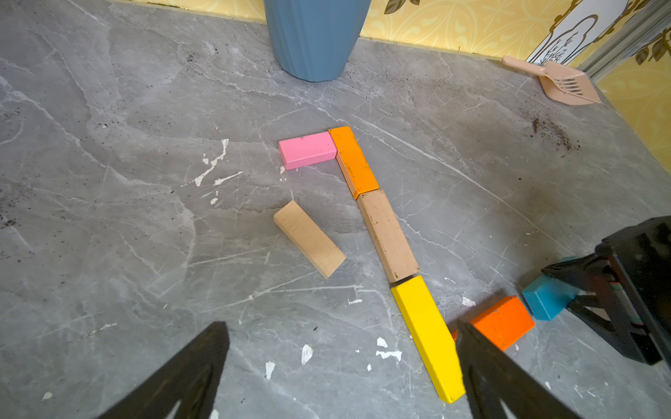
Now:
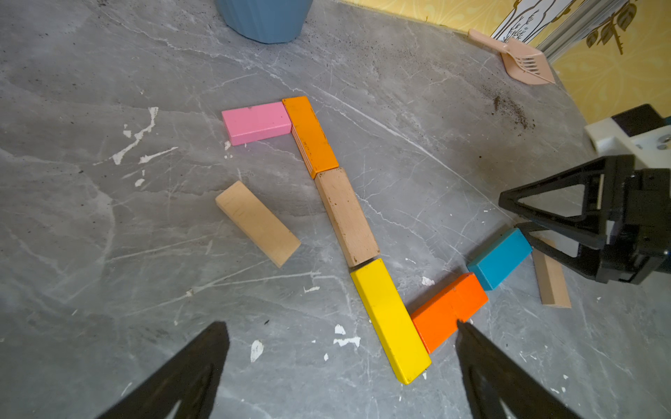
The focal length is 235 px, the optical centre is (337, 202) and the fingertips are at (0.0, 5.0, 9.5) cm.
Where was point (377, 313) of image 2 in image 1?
[418, 328]
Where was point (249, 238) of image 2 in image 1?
[300, 251]
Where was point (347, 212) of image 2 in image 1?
[387, 230]
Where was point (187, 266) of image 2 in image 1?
[249, 273]
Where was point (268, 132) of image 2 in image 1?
[316, 158]
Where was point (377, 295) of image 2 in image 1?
[417, 311]
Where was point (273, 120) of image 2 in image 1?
[321, 148]
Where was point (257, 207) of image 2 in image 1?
[308, 224]
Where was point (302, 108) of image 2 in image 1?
[345, 136]
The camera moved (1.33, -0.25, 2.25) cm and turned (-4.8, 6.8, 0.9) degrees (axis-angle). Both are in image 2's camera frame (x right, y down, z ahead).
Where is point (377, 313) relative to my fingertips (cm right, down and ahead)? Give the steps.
Match in image 1: (418, 328)
Lens distortion: small
With the camera's turn undone = (418, 328) rotated by (4.8, -6.8, -0.9) degrees = (387, 299)
Disparity in y = 299 - 313 = -14 px
Pixels from centre = 299 - 202 = 97 px
Depth = (focal length * move down - pixels from centre * move ahead) / disparity = (235 * (-0.25) - 97 * 2.25) / (-14) = (-58.75 - 218.25) / (-14) = -277 / (-14) = 19.8 cm
Right of the camera: about 3.4 cm
Down from the camera: about 8.7 cm
From the fingertips = (right, down, depth) - fingertips = (3.4, 8.7, 19.8) - (0.0, 5.0, 9.5) = (3.4, 3.7, 10.3) cm
Would the fingertips close on that exact spot? no
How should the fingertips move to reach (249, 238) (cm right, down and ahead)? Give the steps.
Match in image 1: (300, 251)
Lens distortion: small
With the camera's turn undone = (300, 251) rotated by (4.8, -6.8, -0.9) degrees = (272, 233)
Disparity in x = 272 - 249 = 23 px
Pixels from centre = 272 - 337 = -65 px
Depth = (focal length * move right - pixels from centre * move ahead) / disparity = (235 * 1.33 - (-65) * 2.25) / 23 = (312.55 - (-146.25)) / 23 = 458.8 / 23 = 19.9 cm
Right of the camera: about -7.5 cm
Down from the camera: about 2.9 cm
From the fingertips = (right, down, depth) - fingertips = (-7.5, 2.9, 19.9) - (0.0, 5.0, 9.5) = (-7.5, -2.1, 10.4) cm
Would the fingertips close on that exact spot? no
